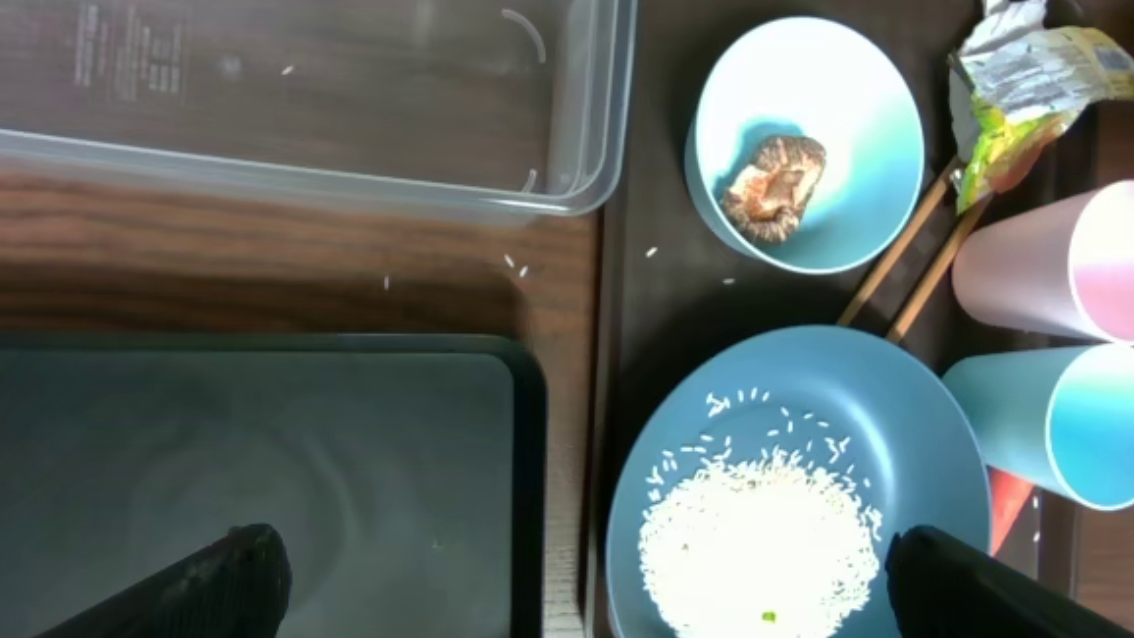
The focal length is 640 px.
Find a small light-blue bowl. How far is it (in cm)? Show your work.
Position in the image: (805, 79)
Endpoints: (770, 262), (848, 27)
Span in pixels = √((848 − 770)² + (262 − 27)²) = 248 px
True span ≈ 11.6 cm
Depth = focal length × true span ÷ span in pixels = 640 × 11.6 ÷ 248 = 29.9 cm
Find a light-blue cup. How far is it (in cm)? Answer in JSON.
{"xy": [1070, 411], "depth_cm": 32.8}
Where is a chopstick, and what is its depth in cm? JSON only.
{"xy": [934, 195], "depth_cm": 36.1}
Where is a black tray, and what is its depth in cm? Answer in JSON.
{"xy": [150, 440], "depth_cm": 27.7}
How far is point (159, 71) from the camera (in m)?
0.277
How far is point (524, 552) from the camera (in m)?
0.312
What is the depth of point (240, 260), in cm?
28.6
